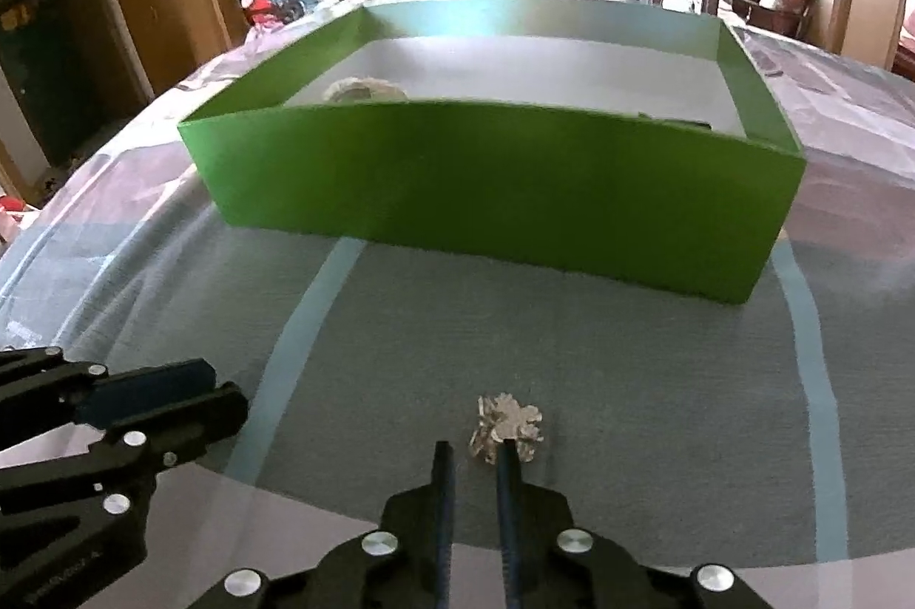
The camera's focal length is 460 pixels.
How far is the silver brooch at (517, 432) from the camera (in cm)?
14.2
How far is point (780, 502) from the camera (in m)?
0.118
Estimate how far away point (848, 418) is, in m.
0.130
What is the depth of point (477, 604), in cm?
11.3
